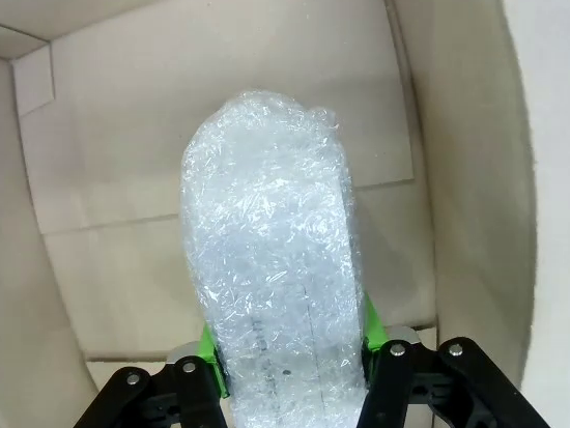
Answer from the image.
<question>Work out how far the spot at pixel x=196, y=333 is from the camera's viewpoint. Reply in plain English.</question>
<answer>The camera sees the spot at pixel x=196, y=333 at a depth of 0.22 meters.</answer>
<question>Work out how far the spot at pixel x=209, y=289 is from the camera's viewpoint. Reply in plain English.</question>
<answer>The camera sees the spot at pixel x=209, y=289 at a depth of 0.11 meters.</answer>
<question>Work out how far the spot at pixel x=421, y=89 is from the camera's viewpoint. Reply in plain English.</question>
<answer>The camera sees the spot at pixel x=421, y=89 at a depth of 0.17 meters.</answer>
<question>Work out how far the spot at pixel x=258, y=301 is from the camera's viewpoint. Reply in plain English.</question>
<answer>The camera sees the spot at pixel x=258, y=301 at a depth of 0.11 meters.</answer>
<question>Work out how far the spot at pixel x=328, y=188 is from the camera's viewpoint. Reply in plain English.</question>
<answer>The camera sees the spot at pixel x=328, y=188 at a depth of 0.11 meters.</answer>
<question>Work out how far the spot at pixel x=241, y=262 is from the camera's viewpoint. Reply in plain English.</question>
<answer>The camera sees the spot at pixel x=241, y=262 at a depth of 0.11 meters.</answer>
